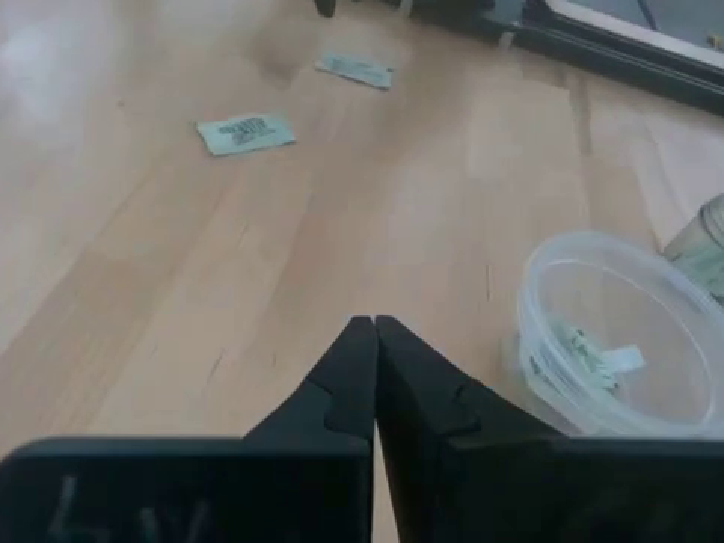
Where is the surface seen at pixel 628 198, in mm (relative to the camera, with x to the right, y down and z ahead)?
(203, -56, 391)

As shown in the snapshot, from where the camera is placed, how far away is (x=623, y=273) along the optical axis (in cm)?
26.7

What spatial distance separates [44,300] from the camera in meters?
0.210

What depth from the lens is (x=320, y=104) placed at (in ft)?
1.194

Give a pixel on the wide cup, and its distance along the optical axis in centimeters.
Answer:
[638, 352], 27.3 centimeters

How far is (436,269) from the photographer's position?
0.945 ft

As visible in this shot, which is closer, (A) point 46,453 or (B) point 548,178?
(A) point 46,453

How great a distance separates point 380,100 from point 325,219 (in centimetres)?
14.9

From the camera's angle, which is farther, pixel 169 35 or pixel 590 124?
pixel 590 124

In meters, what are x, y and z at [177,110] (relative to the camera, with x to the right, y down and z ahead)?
(-0.123, -0.107, 0.316)

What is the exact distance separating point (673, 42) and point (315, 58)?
47.1 centimetres

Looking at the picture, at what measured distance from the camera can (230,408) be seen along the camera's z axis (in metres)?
0.205

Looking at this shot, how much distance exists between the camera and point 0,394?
18.2 centimetres

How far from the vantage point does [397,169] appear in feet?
1.107

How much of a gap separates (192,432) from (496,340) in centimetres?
16.1

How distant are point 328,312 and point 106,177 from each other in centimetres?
14.7

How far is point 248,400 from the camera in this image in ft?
0.685

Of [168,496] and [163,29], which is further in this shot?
[163,29]
